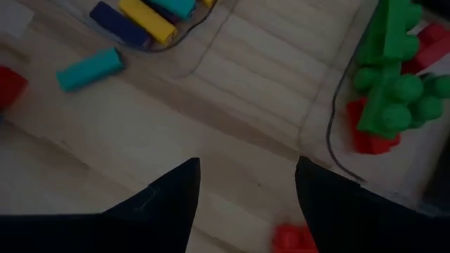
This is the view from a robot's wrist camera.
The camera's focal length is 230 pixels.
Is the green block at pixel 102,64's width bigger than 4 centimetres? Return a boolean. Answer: False
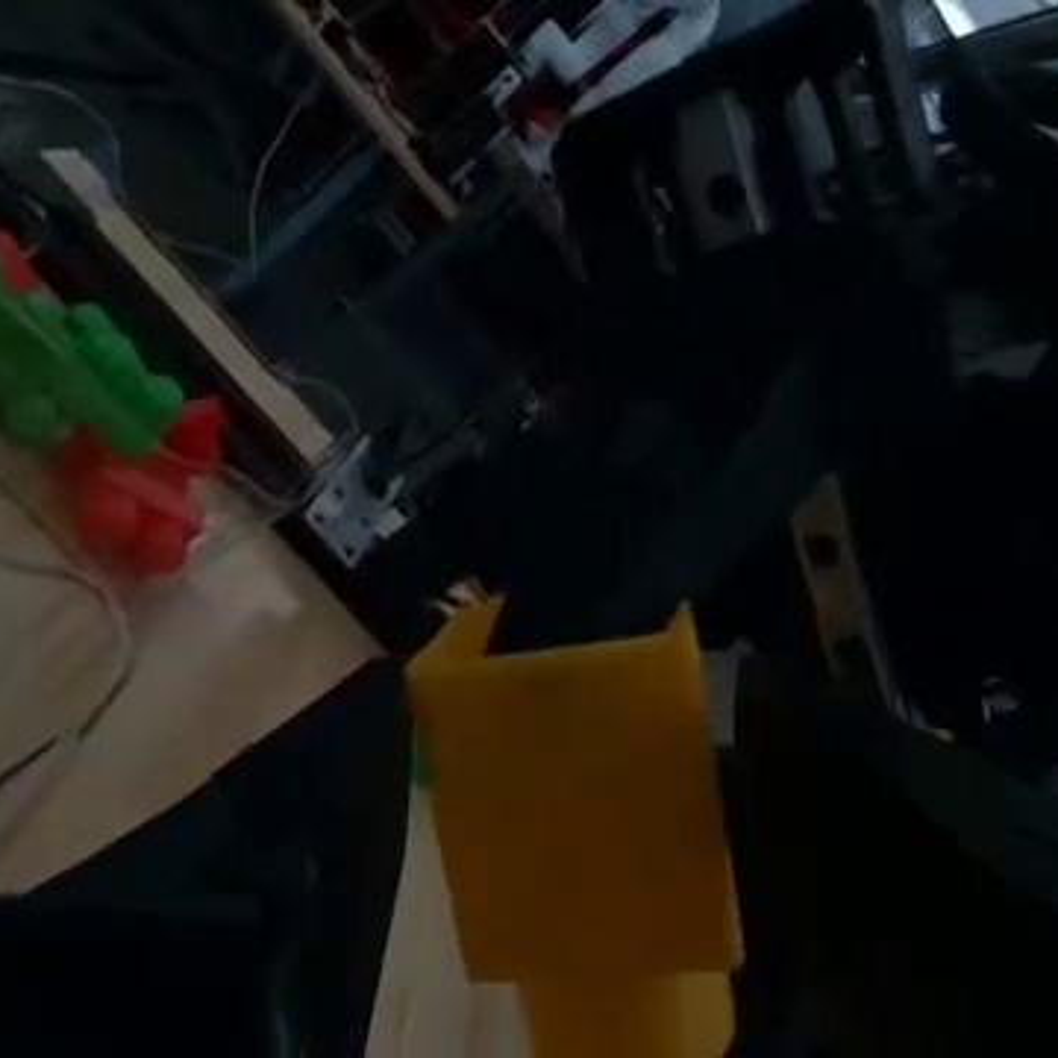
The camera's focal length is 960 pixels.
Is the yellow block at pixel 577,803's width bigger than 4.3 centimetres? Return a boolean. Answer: False
